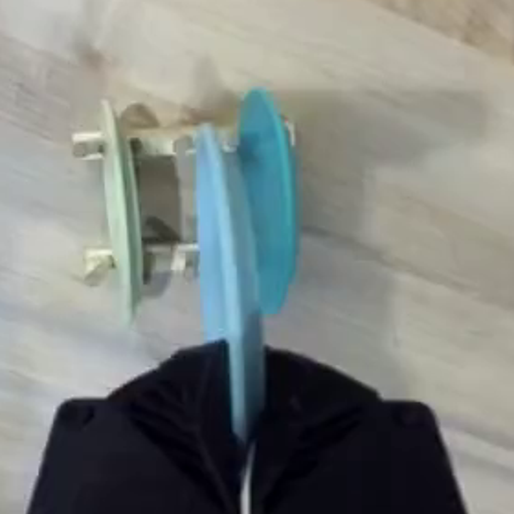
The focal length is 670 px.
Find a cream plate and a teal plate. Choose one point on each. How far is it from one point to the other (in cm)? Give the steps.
Cream plate: at (118, 210), depth ≈ 29.9 cm
Teal plate: at (278, 184), depth ≈ 29.9 cm
Difference in the image plane ≈ 7.2 cm
Depth difference = 29.9 - 29.9 = 0.0 cm
Total distance = √(difference in the image plane² + depth difference²) = √(7.2² + 0.0²) = 7.2 cm
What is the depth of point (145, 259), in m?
0.400
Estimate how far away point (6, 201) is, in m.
0.402
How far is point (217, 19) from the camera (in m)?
0.382
